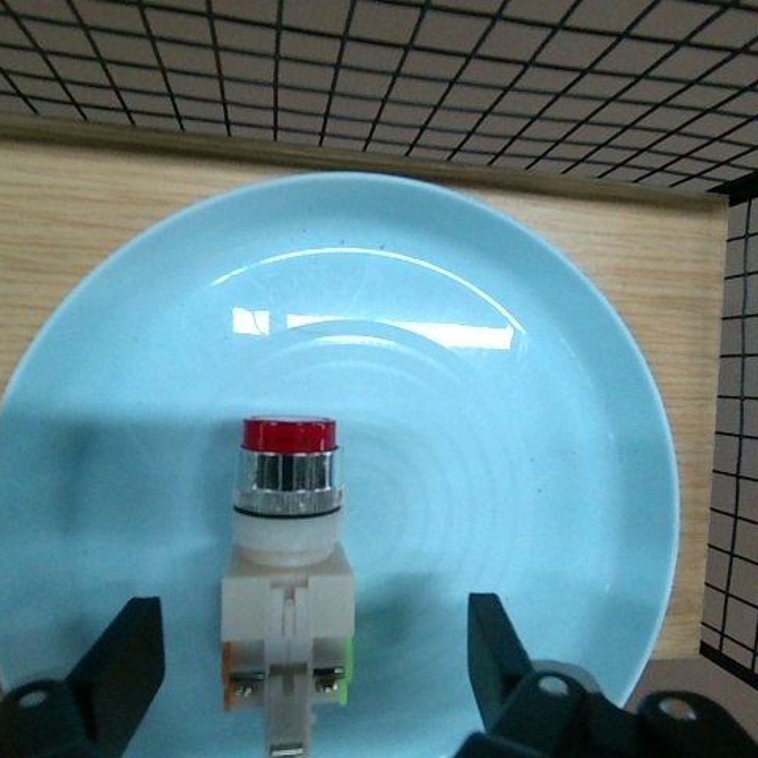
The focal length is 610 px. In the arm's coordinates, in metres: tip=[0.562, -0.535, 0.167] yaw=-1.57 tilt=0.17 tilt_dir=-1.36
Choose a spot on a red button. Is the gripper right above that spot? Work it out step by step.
Red button: pixel (289, 553)
Spot straight below the gripper: (317, 617)
Gap right in the image ≈ -0.008 m
Gap up in the image ≈ 0.022 m
Image right, in the arm's axes = (cos(yaw), sin(yaw)) = (cos(-1.57), sin(-1.57)) = (0.001, -1.000)
Image up, in the arm's axes = (-sin(yaw), cos(yaw)) = (1.000, 0.001)
Move = gap right × image right + gap up × image up = -0.008 × (0.001, -1.000) + 0.022 × (1.000, 0.001) = (0.022, 0.008) m
New position = tip + move = (0.562, -0.535) + (0.022, 0.008) = (0.584, -0.527) m
Length of the move = √(0.022² + 0.008²) = 0.023 m
Lined up (within 0.02 m)? 0.023 ≥ 0.02, so no
